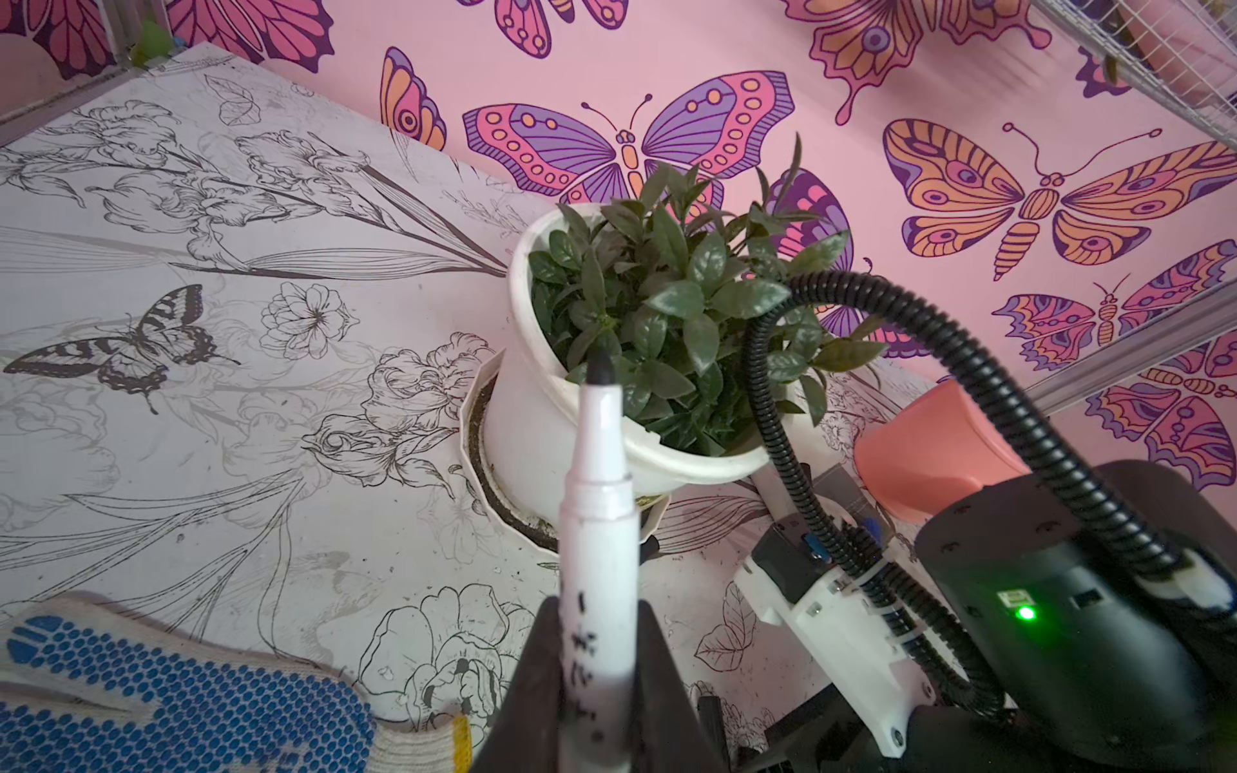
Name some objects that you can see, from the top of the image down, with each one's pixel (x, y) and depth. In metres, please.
green leafy plant: [701, 343], 0.162 m
white flower pot: [529, 427], 0.228 m
pink pot: [940, 449], 0.401 m

